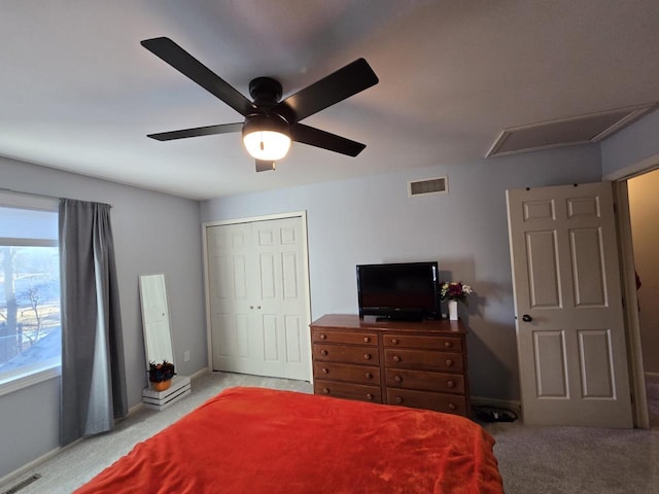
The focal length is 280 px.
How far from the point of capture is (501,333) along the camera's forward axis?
9.01 feet

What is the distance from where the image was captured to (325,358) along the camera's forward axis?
2.77 m

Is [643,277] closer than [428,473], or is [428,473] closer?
[428,473]

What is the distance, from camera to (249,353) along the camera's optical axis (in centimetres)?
384

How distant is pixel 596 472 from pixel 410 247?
2.12 meters

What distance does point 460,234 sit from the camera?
114 inches

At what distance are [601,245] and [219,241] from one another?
13.7ft

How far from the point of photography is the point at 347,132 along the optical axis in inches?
80.4

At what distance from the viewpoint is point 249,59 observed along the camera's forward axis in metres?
1.24

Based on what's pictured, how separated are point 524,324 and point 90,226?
161 inches

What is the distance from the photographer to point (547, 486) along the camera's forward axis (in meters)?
1.80

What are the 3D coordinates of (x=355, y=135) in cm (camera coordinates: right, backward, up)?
(20, -211, 84)

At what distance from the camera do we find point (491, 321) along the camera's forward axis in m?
2.77

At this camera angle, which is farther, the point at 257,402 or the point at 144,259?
the point at 144,259

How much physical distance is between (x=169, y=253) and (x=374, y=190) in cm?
268

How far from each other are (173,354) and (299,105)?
3536 mm

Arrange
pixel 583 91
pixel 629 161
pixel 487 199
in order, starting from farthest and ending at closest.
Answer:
pixel 487 199
pixel 629 161
pixel 583 91

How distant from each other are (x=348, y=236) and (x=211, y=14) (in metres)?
2.51

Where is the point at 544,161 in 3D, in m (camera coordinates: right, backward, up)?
(2.04, -2.67, 0.82)

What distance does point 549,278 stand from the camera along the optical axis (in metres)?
2.45

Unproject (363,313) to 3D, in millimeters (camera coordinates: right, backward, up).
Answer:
(364, -2973, -701)

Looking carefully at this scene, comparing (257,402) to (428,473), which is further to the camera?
(257,402)

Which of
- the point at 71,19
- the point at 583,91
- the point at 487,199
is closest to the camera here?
the point at 71,19
